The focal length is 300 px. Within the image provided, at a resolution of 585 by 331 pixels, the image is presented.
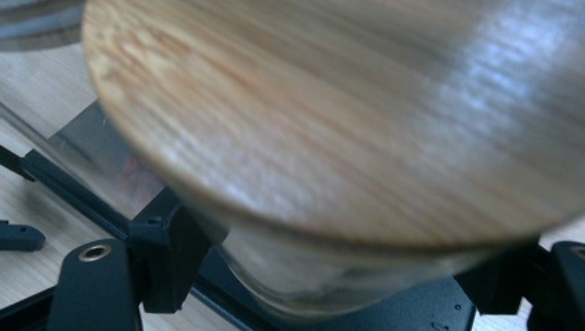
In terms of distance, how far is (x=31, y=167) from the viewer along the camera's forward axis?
7.73 inches

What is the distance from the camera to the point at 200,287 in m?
0.162

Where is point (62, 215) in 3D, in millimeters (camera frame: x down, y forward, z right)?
(34, 202, -155)

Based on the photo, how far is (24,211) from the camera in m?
0.203

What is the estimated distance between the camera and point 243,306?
160mm

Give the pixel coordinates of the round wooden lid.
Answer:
(345, 116)

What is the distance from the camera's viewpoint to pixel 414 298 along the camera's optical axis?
16.3 cm

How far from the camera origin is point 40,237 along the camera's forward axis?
0.176 metres

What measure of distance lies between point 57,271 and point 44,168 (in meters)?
0.067

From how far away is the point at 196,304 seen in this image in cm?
17.5

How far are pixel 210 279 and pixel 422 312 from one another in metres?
0.117

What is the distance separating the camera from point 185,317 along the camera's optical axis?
17.1 cm

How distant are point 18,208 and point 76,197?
5.5 cm

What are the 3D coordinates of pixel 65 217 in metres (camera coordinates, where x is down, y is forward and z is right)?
(0.035, 0.201, -0.153)

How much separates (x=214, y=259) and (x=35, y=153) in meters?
0.151
